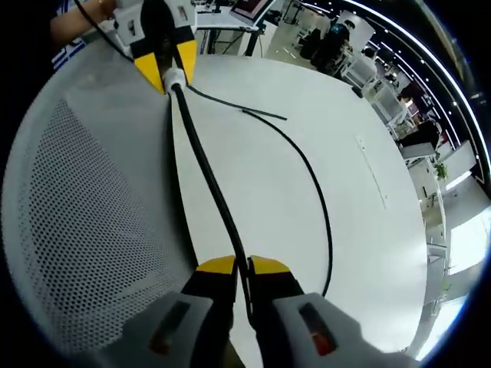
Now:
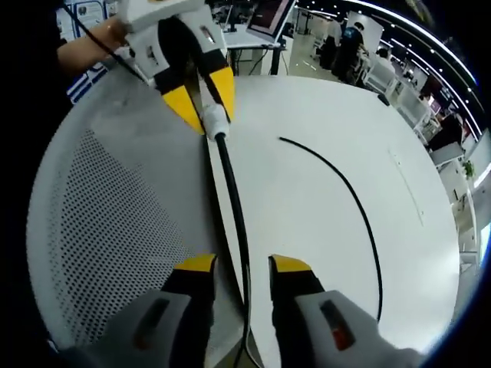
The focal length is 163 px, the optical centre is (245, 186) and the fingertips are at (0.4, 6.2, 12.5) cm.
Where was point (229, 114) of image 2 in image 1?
[188, 78]
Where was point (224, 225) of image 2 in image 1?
[182, 197]
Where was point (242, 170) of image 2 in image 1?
[204, 138]
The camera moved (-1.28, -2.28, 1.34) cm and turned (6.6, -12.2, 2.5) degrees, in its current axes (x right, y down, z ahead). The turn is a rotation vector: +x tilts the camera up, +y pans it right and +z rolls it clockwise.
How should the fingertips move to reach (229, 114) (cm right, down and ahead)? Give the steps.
Match in image 1: (188, 78)
Lens distortion: too large to triangulate
Depth ~ 13.1 cm
Right of the camera ~ -1.3 cm
Down from the camera ~ -6.2 cm
From the fingertips = (right, down, depth) - fingertips = (-1.3, -6.2, 13.1) - (0.4, 6.2, 12.5) = (-1.7, -12.4, 0.6) cm
Between the fingers? no
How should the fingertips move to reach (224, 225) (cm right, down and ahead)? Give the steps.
Match in image 1: (182, 197)
Lens distortion: small
With the camera's turn undone = (182, 197) rotated by (-6.6, 12.2, -2.5) degrees = (220, 217)
Disparity in y = 217 - 225 = -8 px, too small to triangulate
Depth ~ 25.7 cm
Right of the camera ~ -3.3 cm
Down from the camera ~ 6.4 cm
From the fingertips = (right, down, depth) - fingertips = (-3.3, 6.4, 25.7) - (0.4, 6.2, 12.5) = (-3.7, 0.2, 13.2) cm
Between the fingers? no
